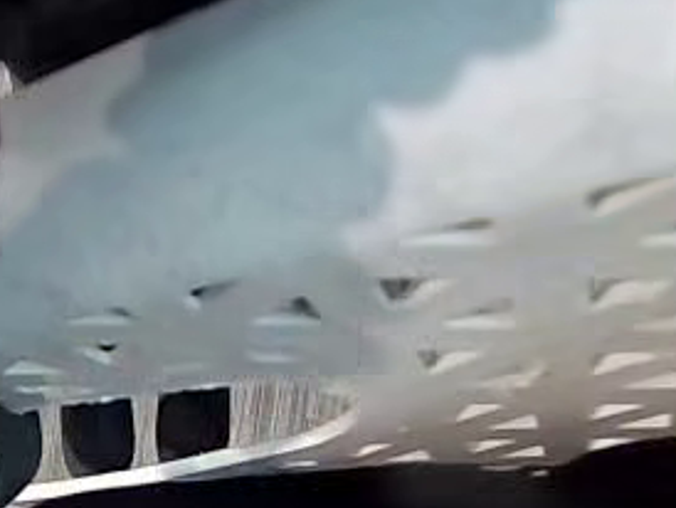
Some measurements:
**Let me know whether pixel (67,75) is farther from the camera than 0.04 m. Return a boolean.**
True

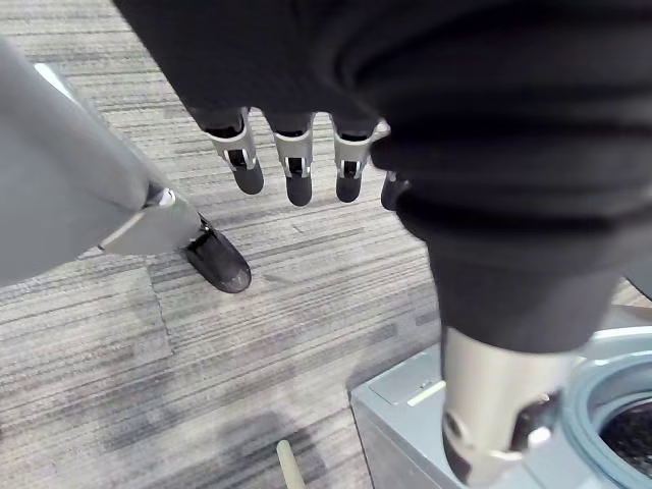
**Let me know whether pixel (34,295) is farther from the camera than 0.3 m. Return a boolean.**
True

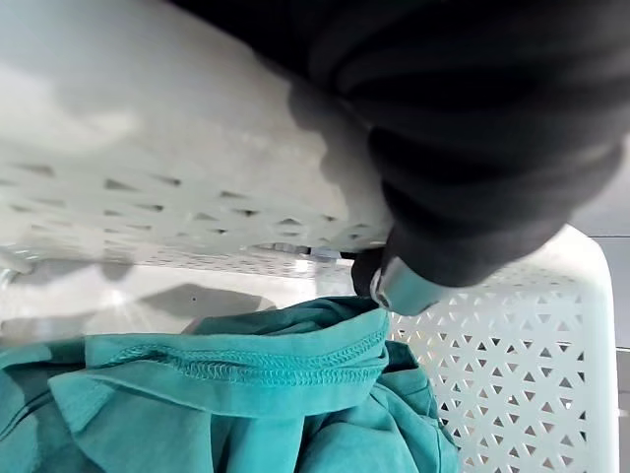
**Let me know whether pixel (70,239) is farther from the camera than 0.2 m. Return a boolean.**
False

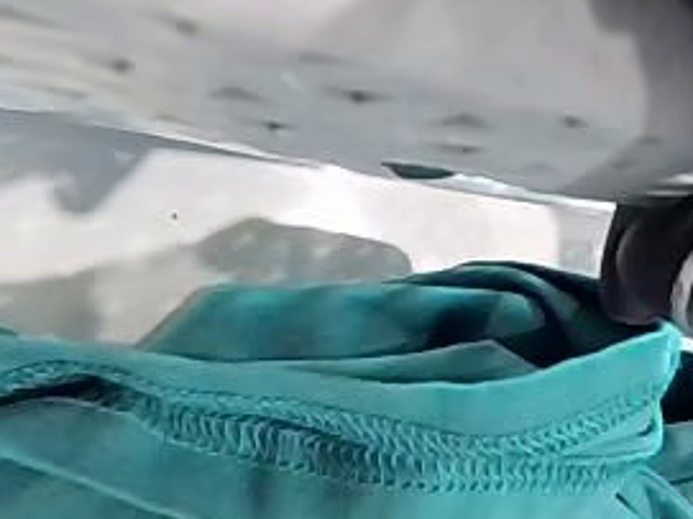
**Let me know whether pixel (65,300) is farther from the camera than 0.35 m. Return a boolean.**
False

